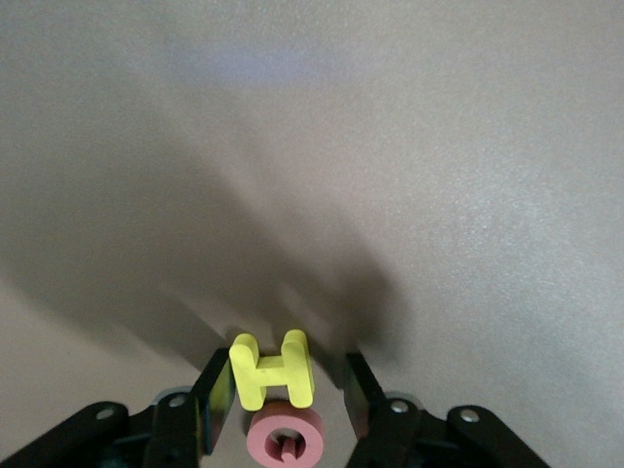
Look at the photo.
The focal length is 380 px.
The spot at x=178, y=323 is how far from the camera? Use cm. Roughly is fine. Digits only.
15
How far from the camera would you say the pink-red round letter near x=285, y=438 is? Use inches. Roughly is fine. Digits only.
7
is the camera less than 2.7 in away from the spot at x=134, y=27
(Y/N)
N.
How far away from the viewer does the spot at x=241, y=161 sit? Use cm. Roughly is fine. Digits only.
13
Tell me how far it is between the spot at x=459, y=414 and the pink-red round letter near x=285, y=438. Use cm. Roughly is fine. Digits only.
9
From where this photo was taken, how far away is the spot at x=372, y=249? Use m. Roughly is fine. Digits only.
0.14
